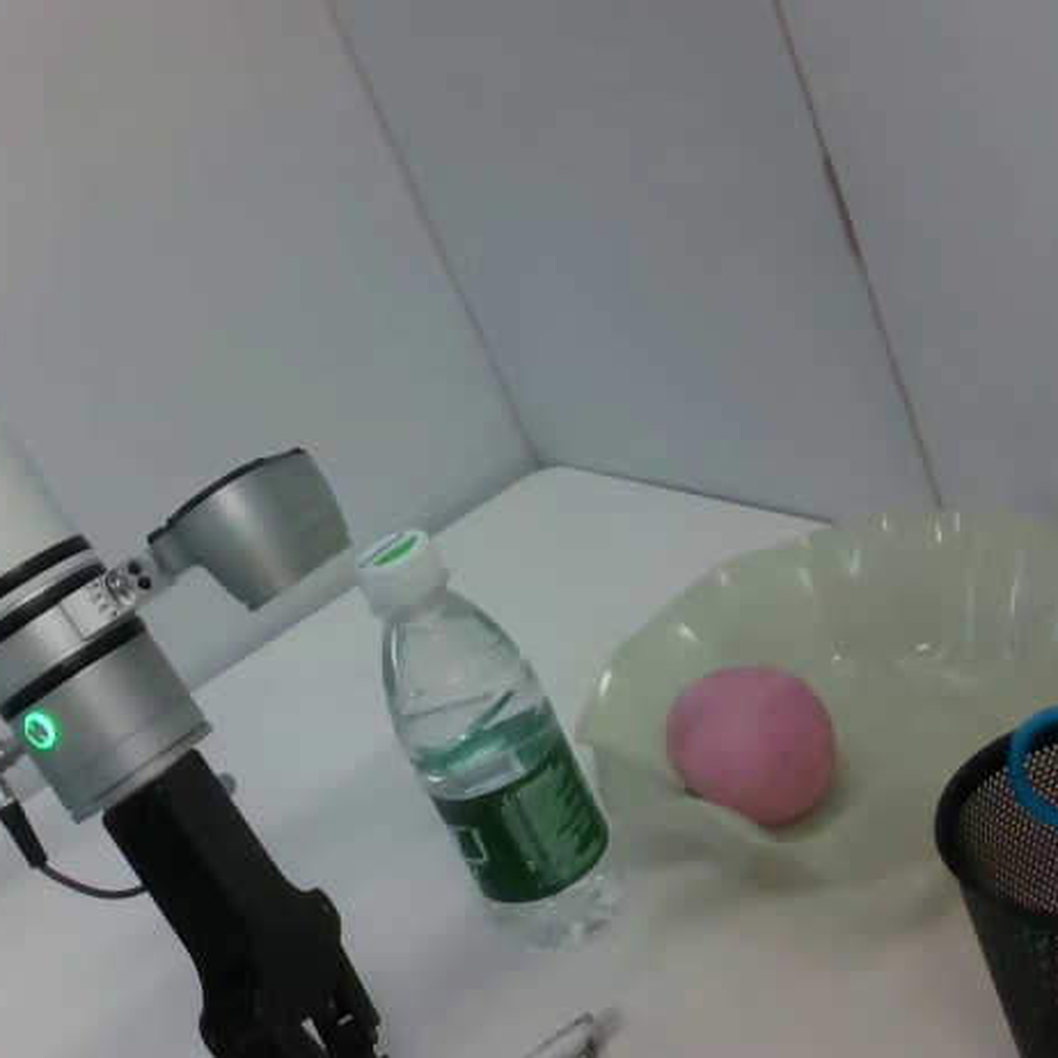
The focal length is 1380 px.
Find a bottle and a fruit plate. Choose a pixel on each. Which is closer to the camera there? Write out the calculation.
Bottle: at (482, 733), depth ≈ 52.4 cm
Fruit plate: at (924, 624), depth ≈ 60.6 cm
Comparison: 52.4 < 60.6
Answer: bottle
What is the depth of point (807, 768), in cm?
53.9
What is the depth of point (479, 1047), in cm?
53.3
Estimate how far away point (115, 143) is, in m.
0.876
